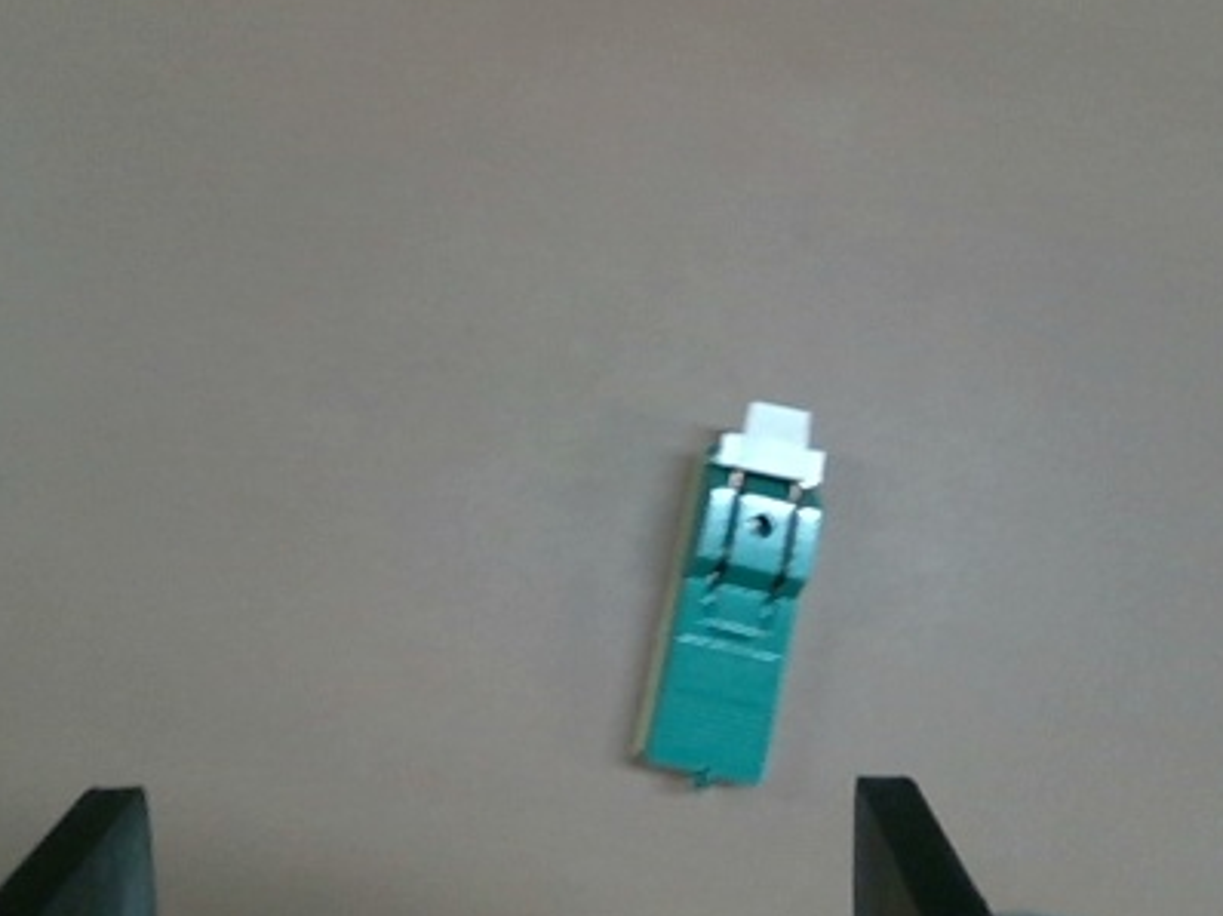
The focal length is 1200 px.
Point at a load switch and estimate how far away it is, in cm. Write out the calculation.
Pixel: (739, 607)
Opposite edges: (672, 579), (797, 609)
Size in pixels = sqrt((797 - 672)^2 + (609 - 579)^2) = 129 px
Physical size ≈ 4.7 cm
Distance from the camera = focal length * physical size / size in pixels = 1200 * 4.7 / 129 = 43.7 cm
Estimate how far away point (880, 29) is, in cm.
52.1
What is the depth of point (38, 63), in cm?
48.7
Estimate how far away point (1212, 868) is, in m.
0.46
